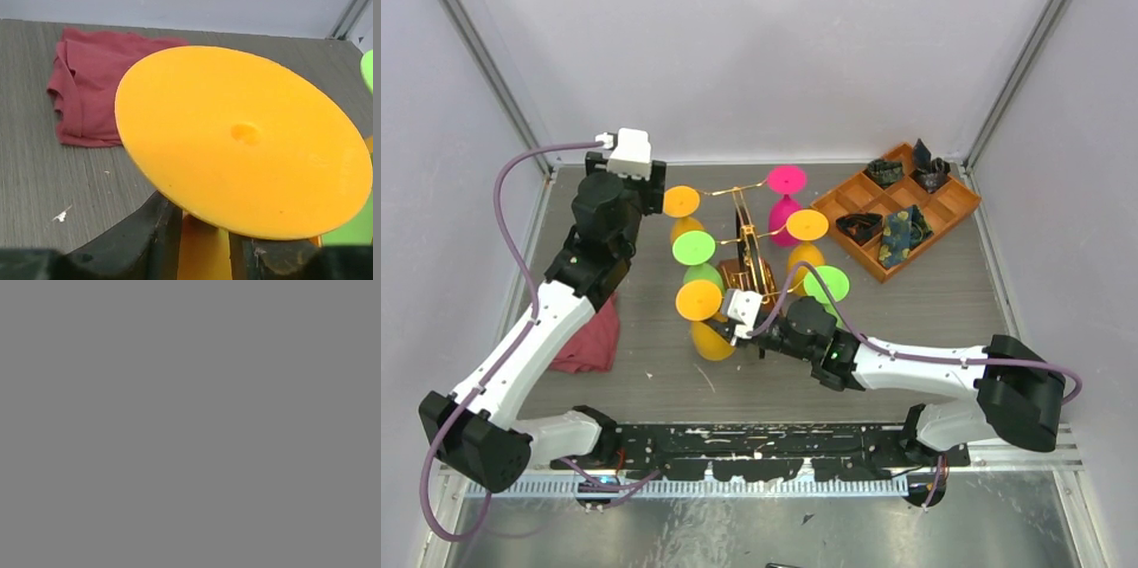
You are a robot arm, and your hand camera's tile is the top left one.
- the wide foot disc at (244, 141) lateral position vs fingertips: right 1.2 cm
